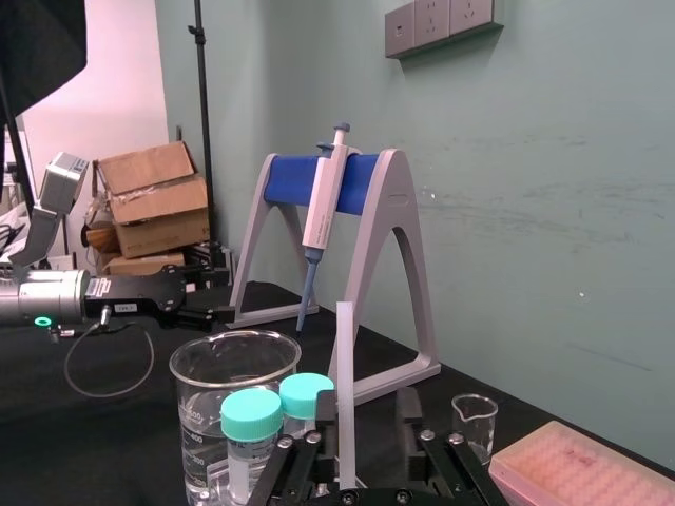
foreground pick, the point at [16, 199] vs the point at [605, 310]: the point at [605, 310]
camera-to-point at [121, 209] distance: 1.69 meters
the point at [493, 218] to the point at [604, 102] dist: 0.25 meters
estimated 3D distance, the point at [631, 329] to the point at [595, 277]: 0.09 meters
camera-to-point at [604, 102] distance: 0.59 meters
